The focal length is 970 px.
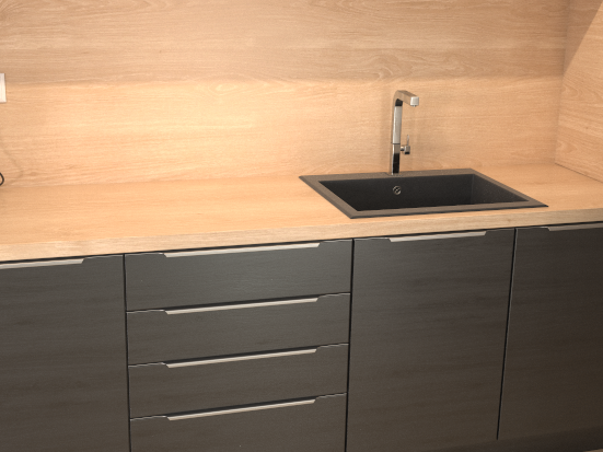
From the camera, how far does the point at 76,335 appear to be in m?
2.51

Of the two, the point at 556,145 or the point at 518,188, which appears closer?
the point at 518,188

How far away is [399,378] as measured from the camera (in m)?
2.82

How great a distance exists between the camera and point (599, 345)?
3.00 meters

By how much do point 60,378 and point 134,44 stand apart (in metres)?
1.03

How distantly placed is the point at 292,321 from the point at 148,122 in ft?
2.64

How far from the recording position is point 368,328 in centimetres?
275

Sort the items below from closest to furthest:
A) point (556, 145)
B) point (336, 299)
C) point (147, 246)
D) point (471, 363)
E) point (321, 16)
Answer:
point (147, 246) → point (336, 299) → point (471, 363) → point (321, 16) → point (556, 145)

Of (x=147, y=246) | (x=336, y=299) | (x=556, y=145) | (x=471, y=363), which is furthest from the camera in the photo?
(x=556, y=145)

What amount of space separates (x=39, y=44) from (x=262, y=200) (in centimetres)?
79

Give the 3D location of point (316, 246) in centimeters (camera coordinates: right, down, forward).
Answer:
(4, 6, 262)

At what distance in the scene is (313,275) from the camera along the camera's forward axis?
2.65 metres

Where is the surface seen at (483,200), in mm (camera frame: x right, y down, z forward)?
(599, -83, 3183)

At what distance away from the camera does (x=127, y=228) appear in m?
2.55

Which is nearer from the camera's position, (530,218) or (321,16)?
(530,218)

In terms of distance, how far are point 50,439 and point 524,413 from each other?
1.42 meters

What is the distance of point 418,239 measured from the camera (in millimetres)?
2705

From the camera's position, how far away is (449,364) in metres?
2.86

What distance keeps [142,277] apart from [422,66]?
1263 millimetres

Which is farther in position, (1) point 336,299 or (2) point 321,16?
(2) point 321,16

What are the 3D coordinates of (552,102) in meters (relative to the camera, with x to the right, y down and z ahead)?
(0.88, -0.44, 3.40)

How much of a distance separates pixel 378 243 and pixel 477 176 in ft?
2.24

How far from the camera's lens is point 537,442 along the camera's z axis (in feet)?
10.2
